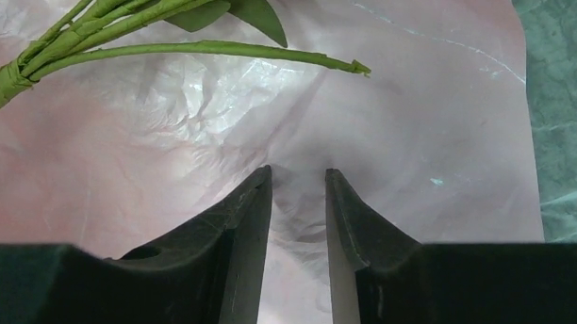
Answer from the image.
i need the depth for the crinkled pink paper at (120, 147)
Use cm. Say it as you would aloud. fifteen centimetres
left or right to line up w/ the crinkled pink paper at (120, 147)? left
